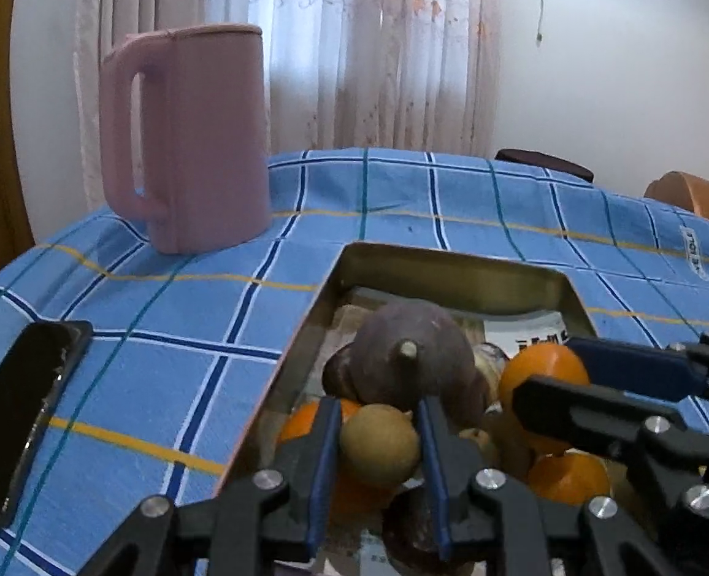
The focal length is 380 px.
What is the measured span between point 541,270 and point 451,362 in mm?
132

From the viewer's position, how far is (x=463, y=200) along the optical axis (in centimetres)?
41.3

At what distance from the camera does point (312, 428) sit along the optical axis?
10.1 cm

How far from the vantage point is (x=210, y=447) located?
155 millimetres

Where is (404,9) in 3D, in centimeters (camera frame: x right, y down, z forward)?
(18.8, -120.5, 127.8)

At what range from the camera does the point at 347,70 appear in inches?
49.77

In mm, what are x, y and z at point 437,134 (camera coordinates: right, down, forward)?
(450, -866, 1935)

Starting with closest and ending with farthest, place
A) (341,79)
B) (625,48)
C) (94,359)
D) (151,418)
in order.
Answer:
(151,418), (94,359), (341,79), (625,48)

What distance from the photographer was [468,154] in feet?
7.21

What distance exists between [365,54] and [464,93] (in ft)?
2.98

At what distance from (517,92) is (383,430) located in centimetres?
270.9

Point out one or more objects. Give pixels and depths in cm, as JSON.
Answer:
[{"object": "metal tin", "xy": [455, 269], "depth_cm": 23.8}, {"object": "blue checked cloth", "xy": [157, 337], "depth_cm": 22.1}, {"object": "big purple fruit", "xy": [412, 355], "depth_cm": 11.4}, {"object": "small brown fruit", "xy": [379, 445], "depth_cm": 9.8}]

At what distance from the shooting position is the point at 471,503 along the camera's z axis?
70 millimetres

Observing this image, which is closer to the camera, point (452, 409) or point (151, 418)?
point (452, 409)

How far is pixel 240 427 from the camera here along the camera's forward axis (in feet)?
0.55

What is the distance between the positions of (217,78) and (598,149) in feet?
8.42

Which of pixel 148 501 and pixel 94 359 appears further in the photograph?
pixel 94 359

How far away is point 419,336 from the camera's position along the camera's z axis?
0.13 metres
